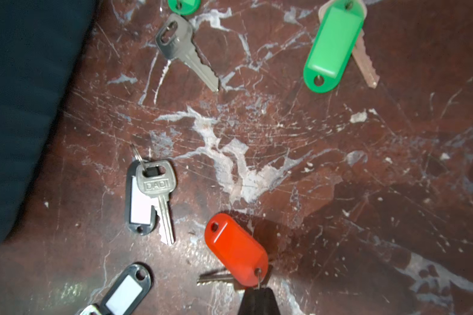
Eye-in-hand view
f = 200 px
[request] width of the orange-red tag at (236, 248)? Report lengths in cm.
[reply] 2.3 centimeters.
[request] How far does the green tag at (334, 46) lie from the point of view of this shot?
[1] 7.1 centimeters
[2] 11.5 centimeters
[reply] [2] 11.5 centimeters
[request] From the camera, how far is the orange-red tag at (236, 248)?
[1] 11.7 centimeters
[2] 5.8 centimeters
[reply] [1] 11.7 centimeters
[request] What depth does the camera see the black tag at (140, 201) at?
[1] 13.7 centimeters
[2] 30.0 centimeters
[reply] [1] 13.7 centimeters
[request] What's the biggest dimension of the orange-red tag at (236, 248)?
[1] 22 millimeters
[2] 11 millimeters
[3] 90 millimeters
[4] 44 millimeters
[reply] [4] 44 millimeters
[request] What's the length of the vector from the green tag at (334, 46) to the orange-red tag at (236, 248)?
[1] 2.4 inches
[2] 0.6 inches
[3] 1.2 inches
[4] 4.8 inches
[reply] [4] 4.8 inches
